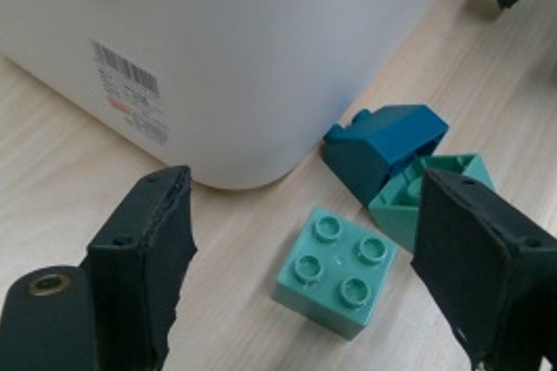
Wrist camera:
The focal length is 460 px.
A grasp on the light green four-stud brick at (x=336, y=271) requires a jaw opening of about 3.2 cm.
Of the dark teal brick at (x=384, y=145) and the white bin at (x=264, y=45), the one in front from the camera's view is the white bin.
